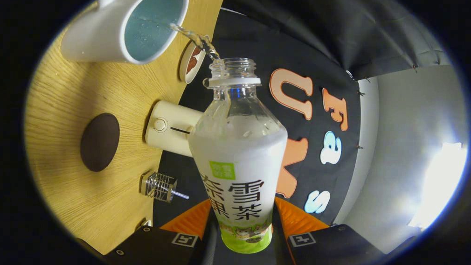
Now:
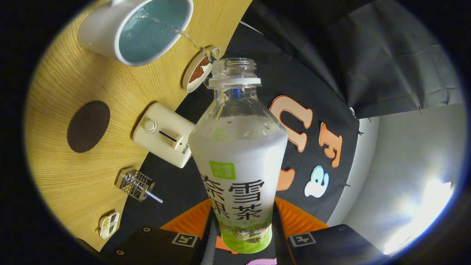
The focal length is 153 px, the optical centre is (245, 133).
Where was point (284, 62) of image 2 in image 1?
[272, 37]
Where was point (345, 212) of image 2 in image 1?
[364, 176]
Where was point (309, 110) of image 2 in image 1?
[308, 78]
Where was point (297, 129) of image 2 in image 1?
[301, 98]
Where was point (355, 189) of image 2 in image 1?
[368, 151]
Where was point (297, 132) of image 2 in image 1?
[301, 101]
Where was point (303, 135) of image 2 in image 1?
[307, 103]
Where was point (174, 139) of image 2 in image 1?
[187, 132]
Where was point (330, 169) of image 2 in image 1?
[341, 132]
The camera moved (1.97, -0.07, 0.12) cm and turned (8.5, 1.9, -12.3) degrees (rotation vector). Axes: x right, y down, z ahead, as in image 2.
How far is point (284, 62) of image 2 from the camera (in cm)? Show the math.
In image 1: (272, 37)
Lens distortion: too large to triangulate
Depth by eye ≈ 81.4 cm
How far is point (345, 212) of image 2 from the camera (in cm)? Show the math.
In image 1: (364, 176)
Lens distortion: too large to triangulate
Depth by eye ≈ 157.8 cm
